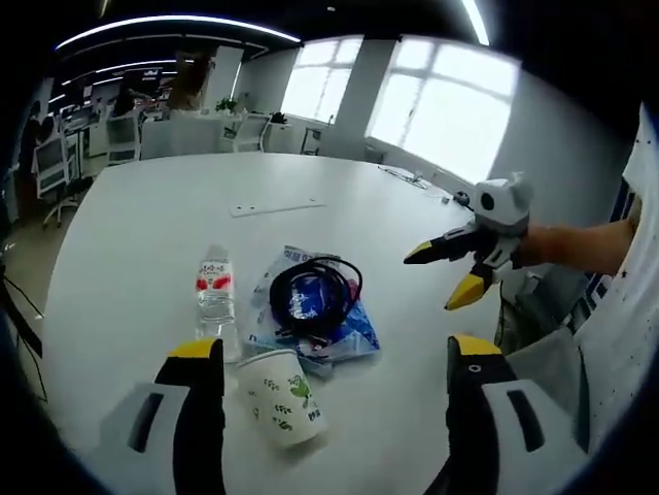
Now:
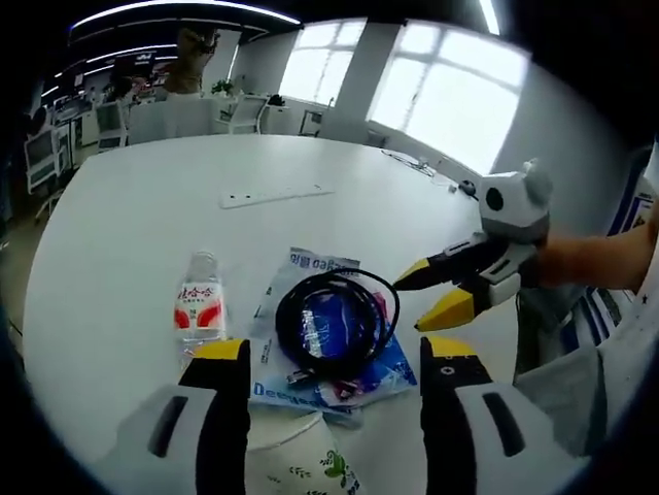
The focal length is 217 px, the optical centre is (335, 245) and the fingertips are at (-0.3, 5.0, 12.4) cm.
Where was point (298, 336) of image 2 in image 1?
[286, 305]
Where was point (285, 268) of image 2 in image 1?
[280, 261]
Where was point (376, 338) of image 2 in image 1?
[345, 308]
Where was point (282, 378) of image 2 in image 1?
[271, 333]
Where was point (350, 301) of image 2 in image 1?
[327, 282]
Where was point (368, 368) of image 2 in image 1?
[337, 329]
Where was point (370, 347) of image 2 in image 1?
[339, 312]
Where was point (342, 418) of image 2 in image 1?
[315, 366]
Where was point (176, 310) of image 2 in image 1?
[198, 280]
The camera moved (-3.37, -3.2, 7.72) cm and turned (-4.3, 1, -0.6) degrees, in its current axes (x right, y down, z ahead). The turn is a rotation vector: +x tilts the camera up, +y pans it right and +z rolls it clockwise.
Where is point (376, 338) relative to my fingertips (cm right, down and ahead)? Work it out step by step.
In image 1: (345, 308)
Lens distortion: too large to triangulate
Estimated depth ≈ 19.1 cm
Right of the camera ≈ 3.9 cm
Down from the camera ≈ 8.9 cm
From the fingertips = (right, down, depth) - fingertips = (3.9, 8.9, 19.1) - (-0.3, 5.0, 12.4) = (4.2, 3.9, 6.7) cm
Between the fingers? no
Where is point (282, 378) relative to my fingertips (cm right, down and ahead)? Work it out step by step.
In image 1: (271, 333)
Lens distortion: too large to triangulate
Estimated depth ≈ 16.3 cm
Right of the camera ≈ -4.7 cm
Down from the camera ≈ 11.9 cm
From the fingertips = (right, down, depth) - fingertips = (-4.7, 11.9, 16.3) - (-0.3, 5.0, 12.4) = (-4.4, 6.9, 3.9) cm
Between the fingers? no
